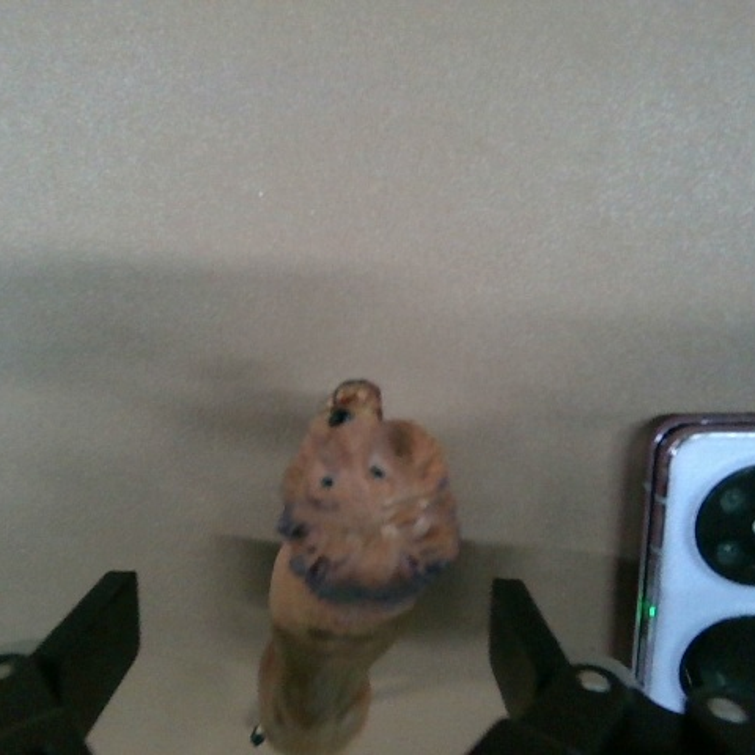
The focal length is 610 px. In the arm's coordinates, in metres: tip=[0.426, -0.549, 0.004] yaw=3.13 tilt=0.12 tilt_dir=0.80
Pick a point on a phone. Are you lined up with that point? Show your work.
Phone: pixel (746, 559)
Going straight down, the gripper lands at: (315, 614)
Gap right in the image ≈ 0.105 m
Gap up in the image ≈ 0.022 m
Image right, in the arm's axes = (cos(yaw), sin(yaw)) = (cos(3.13), sin(3.13)) = (-1.000, 0.012)
Image up, in the arm's axes = (-sin(yaw), cos(yaw)) = (-0.012, -1.000)
Move = gap right × image right + gap up × image up = 0.105 × (-1.000, 0.012) + 0.022 × (-0.012, -1.000) = (-0.105, -0.021) m
Goal = tip + move = (0.426, -0.549) + (-0.105, -0.021) = (0.321, -0.570) m
Length of the move = √((-0.105)² + (-0.021)²) = 0.107 m
Lined up (within 0.02 m)? 0.107 ≥ 0.02, so no
